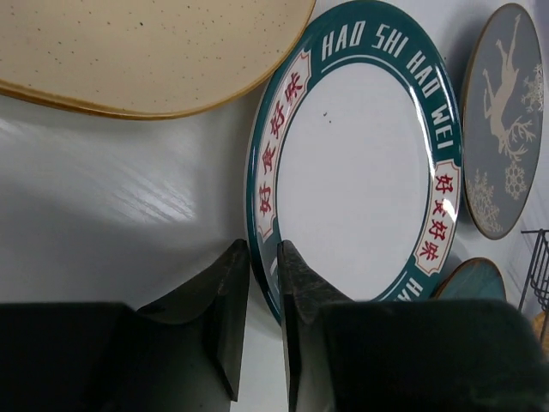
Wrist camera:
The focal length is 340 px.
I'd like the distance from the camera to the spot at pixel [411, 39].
0.20 m.
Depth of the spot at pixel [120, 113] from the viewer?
0.09 m.
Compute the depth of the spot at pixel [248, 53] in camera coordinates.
0.13 m.
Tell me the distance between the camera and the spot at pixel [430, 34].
0.25 m.
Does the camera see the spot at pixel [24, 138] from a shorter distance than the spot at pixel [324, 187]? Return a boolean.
True
